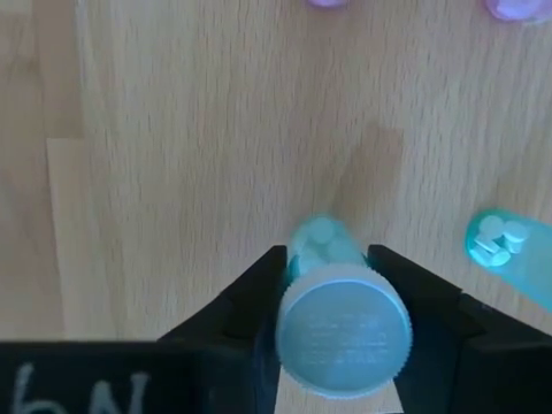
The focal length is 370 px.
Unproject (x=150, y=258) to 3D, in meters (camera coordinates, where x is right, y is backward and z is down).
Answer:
(-0.042, -0.125, 0.017)

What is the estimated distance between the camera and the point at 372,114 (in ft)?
0.39

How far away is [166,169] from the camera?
119 millimetres

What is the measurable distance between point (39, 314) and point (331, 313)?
0.16 meters

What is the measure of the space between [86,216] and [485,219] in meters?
0.16

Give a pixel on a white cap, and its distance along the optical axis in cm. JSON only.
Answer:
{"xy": [342, 328], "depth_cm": 7.0}

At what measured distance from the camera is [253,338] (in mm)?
61

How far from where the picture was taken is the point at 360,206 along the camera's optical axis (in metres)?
0.13

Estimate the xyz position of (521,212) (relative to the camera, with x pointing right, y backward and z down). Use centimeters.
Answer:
(8.9, -13.0, 0.2)

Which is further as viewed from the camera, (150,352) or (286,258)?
(286,258)

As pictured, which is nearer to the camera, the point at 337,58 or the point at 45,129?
the point at 337,58

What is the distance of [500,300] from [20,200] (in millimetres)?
203

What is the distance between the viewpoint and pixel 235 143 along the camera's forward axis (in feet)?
0.39

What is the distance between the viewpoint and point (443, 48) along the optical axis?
115 millimetres

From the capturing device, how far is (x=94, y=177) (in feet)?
0.39

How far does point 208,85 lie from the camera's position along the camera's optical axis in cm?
11.4

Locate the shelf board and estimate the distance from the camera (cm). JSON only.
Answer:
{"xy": [186, 173], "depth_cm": 11.9}

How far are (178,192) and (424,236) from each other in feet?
0.28

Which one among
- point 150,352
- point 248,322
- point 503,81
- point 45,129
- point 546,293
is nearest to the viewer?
point 150,352
